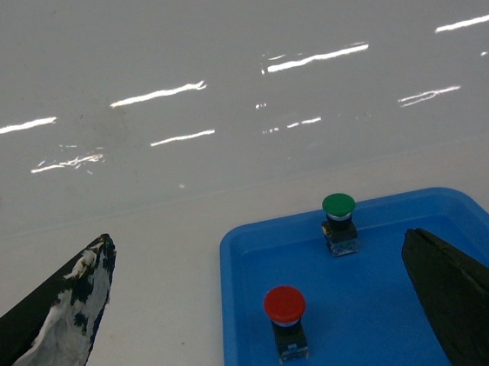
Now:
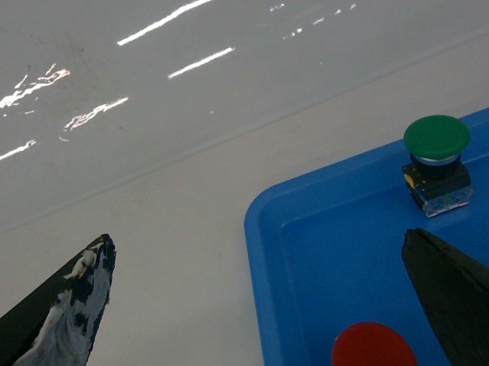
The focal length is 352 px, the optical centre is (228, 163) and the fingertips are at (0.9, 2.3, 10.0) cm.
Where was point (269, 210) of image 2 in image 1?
[237, 240]
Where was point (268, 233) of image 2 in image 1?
[235, 255]
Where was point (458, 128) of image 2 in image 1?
[349, 199]
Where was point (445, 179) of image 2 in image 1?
[343, 231]
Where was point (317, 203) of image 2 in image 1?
[268, 241]
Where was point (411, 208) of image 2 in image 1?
[324, 251]
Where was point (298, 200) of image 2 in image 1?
[257, 237]
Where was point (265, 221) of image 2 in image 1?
[234, 247]
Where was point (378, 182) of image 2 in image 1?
[307, 233]
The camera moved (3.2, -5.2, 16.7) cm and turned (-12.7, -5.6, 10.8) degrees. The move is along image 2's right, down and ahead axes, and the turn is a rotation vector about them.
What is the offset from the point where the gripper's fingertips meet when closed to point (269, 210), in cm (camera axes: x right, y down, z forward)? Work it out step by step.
Same point in image 1: (237, 240)
Lens distortion: small
Corrected for the turn = (237, 240) rotated by (12.7, 5.6, -10.8) degrees = (278, 155)
Disparity in y = 155 - 210 = -55 px
Pixels from centre = 155 - 163 = -8 px
Depth = (focal length · move down - pixels from centre · move ahead) / disparity = (352 · (-5.2) - (-8) · 16.7) / (-55) = (-1830.4 - (-133.6)) / (-55) = -1696.8 / (-55) = 30.9 cm
Right of the camera = (x - centre x) · depth / focal length = (269 - 228) · 30.9 / 352 = 3.6 cm
Down from the camera = (y - centre y) · depth / focal length = (210 - 163) · 30.9 / 352 = 4.1 cm
Offset = (right, down, depth) - fingertips = (3.6, 4.1, 30.9) - (0.9, 2.3, 10.0) = (2.7, 1.8, 20.9) cm
Between the fingers? no
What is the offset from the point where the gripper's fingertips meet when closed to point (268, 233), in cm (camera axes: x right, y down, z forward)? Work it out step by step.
Same point in image 1: (235, 255)
Lens distortion: small
Corrected for the turn = (235, 255) rotated by (12.7, 5.6, -10.8) degrees = (278, 170)
Disparity in y = 170 - 233 = -63 px
Pixels from centre = 170 - 163 = 7 px
Depth = (focal length · move down - pixels from centre · move ahead) / disparity = (352 · (-5.2) - 7 · 16.7) / (-63) = (-1830.4 - 116.9) / (-63) = -1947.3 / (-63) = 30.9 cm
Right of the camera = (x - centre x) · depth / focal length = (268 - 228) · 30.9 / 352 = 3.5 cm
Down from the camera = (y - centre y) · depth / focal length = (233 - 163) · 30.9 / 352 = 6.1 cm
Offset = (right, down, depth) - fingertips = (3.5, 6.1, 30.9) - (0.9, 2.3, 10.0) = (2.6, 3.8, 20.9) cm
Between the fingers? no
